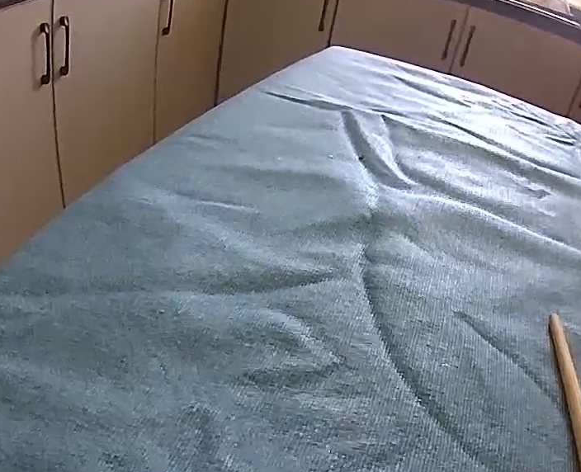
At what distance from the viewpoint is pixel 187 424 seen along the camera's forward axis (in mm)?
147

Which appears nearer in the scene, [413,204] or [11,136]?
[413,204]

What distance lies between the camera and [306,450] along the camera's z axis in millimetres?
143

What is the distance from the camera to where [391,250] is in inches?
9.29

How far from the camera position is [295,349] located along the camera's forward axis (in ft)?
0.586

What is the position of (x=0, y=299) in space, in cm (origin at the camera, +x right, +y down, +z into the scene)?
(-11.9, 1.8, 18.3)

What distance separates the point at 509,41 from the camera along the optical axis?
1278 mm

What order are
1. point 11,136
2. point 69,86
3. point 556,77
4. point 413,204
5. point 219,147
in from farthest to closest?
point 556,77, point 69,86, point 11,136, point 219,147, point 413,204

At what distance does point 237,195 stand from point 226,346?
0.341 ft

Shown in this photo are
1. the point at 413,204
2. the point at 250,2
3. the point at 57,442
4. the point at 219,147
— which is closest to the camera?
the point at 57,442

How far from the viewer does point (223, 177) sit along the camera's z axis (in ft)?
0.909

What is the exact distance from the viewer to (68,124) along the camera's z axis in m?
1.041

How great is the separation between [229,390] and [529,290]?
0.512 ft

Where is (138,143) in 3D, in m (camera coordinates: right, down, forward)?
(-0.422, -0.266, 1.352)

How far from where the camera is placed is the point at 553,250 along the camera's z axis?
26.3 cm

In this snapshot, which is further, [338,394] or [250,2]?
[250,2]

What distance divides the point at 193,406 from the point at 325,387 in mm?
45

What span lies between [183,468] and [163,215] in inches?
5.22

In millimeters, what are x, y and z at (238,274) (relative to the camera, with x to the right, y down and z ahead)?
(-21, 15, 209)

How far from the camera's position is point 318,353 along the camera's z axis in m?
0.178

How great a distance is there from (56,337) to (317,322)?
9.9cm

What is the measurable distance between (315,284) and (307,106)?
0.699 feet

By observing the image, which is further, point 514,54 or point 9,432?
point 514,54
